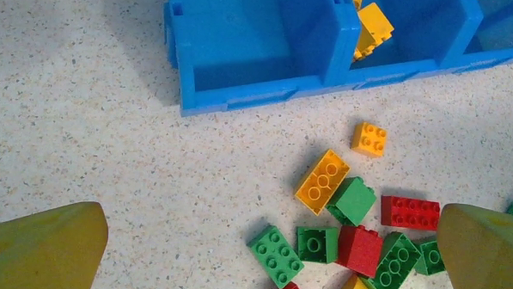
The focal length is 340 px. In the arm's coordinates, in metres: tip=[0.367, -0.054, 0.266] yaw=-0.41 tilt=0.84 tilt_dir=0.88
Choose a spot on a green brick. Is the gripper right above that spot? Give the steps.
Green brick: at (270, 247)
Where the gripper would land: (193, 214)
Error right in the picture ≈ 0.072 m
Error up in the picture ≈ -0.029 m
Picture right, in the arm's axes = (cos(yaw), sin(yaw)) = (cos(-0.41), sin(-0.41)) = (0.917, -0.399)
Picture up, in the arm's axes = (-sin(yaw), cos(yaw)) = (0.399, 0.917)
Move = error right · picture right + error up · picture up = 0.072 · (0.917, -0.399) + (-0.029) · (0.399, 0.917) = (0.054, -0.055) m
Target = tip + move = (0.367, -0.054) + (0.054, -0.055) = (0.421, -0.109) m
Distance to move = √(0.054² + (-0.055)²) = 0.077 m
Lined up (within 0.02 m)? 0.077 ≥ 0.02, so no
